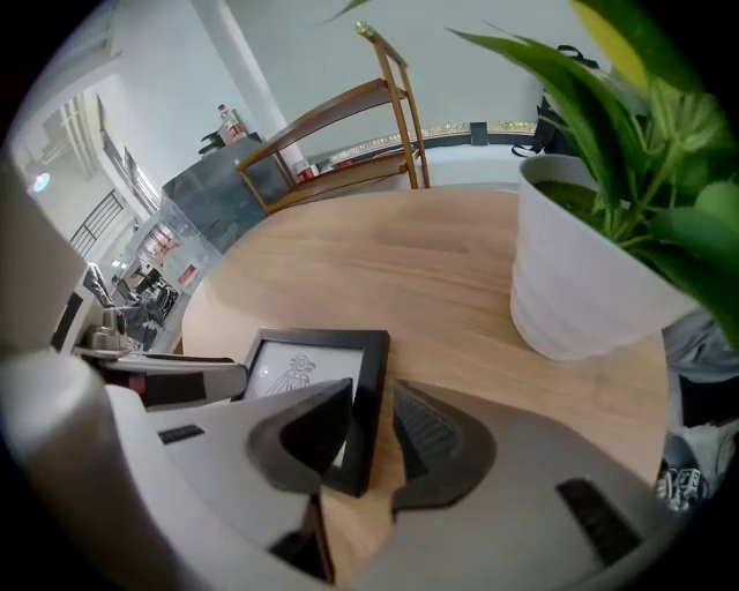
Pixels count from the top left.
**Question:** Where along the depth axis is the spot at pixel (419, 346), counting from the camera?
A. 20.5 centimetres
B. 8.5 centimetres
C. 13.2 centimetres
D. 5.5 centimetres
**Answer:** C

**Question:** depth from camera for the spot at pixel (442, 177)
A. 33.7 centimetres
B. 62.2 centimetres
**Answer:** B

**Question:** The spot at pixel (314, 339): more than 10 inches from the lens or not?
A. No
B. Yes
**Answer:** A

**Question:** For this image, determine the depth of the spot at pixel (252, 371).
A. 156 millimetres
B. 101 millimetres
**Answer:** A

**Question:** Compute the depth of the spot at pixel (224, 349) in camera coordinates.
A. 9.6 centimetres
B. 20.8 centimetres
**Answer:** B

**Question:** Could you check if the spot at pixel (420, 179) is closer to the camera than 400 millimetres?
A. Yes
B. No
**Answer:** B

